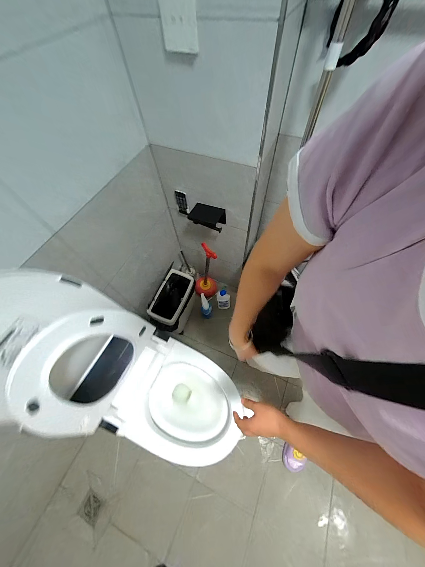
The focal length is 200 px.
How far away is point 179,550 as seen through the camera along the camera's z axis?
2.962 feet

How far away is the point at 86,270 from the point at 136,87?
0.615 metres

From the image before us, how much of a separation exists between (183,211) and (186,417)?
963 mm

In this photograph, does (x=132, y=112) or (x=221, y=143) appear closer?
(x=132, y=112)

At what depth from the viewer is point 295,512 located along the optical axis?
3.068ft

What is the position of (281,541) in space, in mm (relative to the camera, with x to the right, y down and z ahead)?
(309, 1157, 893)

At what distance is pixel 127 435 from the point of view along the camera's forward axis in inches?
29.38

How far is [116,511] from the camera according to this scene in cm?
96.8

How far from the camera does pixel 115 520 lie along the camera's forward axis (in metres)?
0.956

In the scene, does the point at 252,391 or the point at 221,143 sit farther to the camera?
the point at 252,391

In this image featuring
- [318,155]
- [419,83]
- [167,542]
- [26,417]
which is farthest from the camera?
[167,542]

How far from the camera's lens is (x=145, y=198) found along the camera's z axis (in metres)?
0.876

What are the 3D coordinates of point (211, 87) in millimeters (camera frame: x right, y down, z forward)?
(-4, -632, 642)

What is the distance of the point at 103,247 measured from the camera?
0.795m

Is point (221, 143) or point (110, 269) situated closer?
point (110, 269)

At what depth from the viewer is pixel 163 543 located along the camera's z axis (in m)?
0.917

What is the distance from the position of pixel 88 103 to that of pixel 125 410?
1.090 meters

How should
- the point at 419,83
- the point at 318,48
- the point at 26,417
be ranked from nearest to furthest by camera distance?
1. the point at 419,83
2. the point at 26,417
3. the point at 318,48

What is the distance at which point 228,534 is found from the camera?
3.005 feet

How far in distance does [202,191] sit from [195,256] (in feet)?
1.670

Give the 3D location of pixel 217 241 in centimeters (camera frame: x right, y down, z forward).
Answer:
(2.7, -22.1, 106.3)

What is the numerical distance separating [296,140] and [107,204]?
76.6 centimetres

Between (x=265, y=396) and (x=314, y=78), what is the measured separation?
1.407 meters
